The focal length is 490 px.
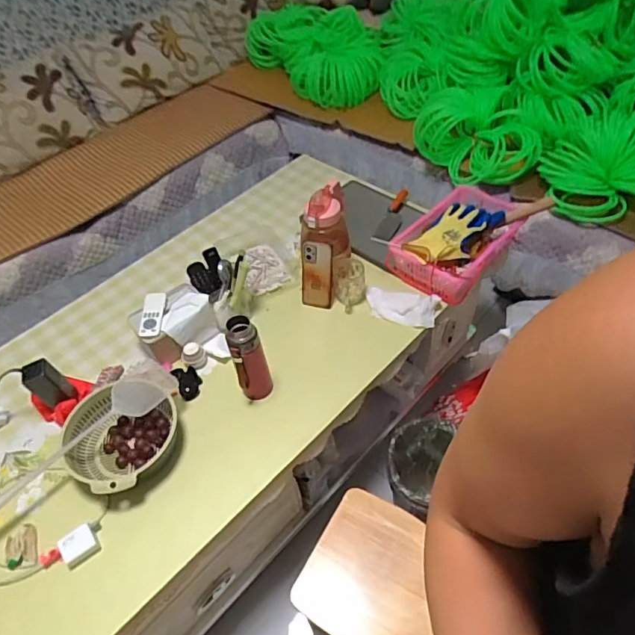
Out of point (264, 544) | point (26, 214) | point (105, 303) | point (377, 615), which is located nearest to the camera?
point (377, 615)

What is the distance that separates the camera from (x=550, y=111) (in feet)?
6.13

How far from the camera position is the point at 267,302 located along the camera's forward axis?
1262mm

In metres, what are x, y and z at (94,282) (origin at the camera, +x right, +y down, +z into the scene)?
(-0.806, -0.127, 1.773)

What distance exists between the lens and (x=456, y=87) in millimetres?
1995

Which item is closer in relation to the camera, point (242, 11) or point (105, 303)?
point (105, 303)

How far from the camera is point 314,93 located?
2.23m

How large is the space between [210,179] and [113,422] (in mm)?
1303

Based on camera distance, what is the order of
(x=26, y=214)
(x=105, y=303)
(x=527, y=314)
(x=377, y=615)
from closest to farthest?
(x=377, y=615), (x=105, y=303), (x=527, y=314), (x=26, y=214)

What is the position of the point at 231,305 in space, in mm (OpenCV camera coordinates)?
(-203, -29, 1165)

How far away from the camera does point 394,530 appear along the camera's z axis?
106.6cm

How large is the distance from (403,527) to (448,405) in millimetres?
561

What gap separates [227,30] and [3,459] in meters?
2.13

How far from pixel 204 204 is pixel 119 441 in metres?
1.20

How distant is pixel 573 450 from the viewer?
231 mm

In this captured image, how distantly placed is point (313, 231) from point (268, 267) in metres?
0.21

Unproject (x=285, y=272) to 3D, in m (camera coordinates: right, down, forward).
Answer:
(-0.087, -0.122, 1.340)

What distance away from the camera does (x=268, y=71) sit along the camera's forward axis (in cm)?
249.9

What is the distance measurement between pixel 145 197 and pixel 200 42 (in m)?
0.94

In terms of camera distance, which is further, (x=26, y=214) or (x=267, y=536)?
(x=26, y=214)

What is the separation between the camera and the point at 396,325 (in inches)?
46.89

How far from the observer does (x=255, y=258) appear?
53.65 inches

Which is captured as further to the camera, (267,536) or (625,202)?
(625,202)
